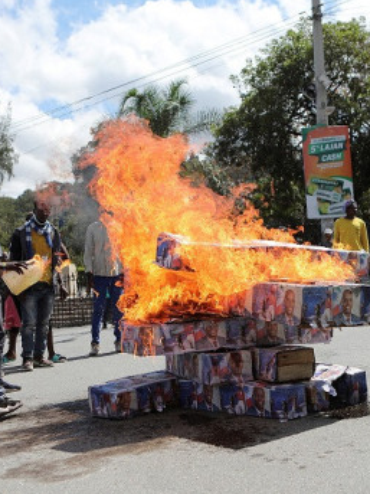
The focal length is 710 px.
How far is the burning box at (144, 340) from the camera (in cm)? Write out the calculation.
Edges: (121, 340), (162, 340)
Physical size: about 32.5 cm
Apparent size = 162 - 121 = 41 px
Depth = focal length * physical size / apparent size = 710 * 32.5 / 41 = 562.8 cm
